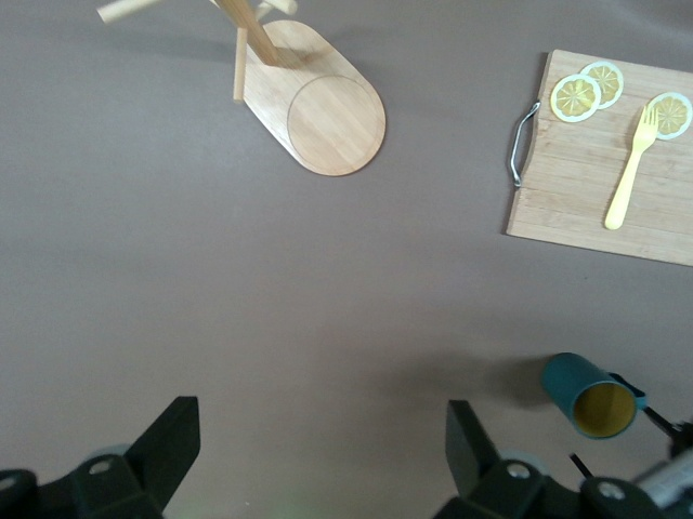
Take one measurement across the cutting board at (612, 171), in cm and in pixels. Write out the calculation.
Physical size: about 23.7 cm
Opposite edges: (599, 249), (631, 64)
Apparent size = sqrt((631 - 599)^2 + (249 - 64)^2) = 188 px
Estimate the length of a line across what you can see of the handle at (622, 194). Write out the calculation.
Physical size: about 10.4 cm
Opposite edges: (611, 230), (637, 152)
Apparent size = sqrt((637 - 611)^2 + (230 - 152)^2) = 82 px
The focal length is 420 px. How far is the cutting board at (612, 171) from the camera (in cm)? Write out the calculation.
Distance from the camera = focal length * physical size / apparent size = 420 * 23.7 / 188 = 52.9 cm
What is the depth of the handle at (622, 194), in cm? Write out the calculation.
Distance from the camera = focal length * physical size / apparent size = 420 * 10.4 / 82 = 53.3 cm
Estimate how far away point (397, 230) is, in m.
0.58
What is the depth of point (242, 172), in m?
0.57
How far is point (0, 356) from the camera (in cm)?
62.6
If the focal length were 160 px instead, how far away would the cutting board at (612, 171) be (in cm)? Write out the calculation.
Distance from the camera = focal length * physical size / apparent size = 160 * 23.7 / 188 = 20.2 cm
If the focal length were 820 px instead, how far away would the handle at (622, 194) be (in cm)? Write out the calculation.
Distance from the camera = focal length * physical size / apparent size = 820 * 10.4 / 82 = 104.0 cm
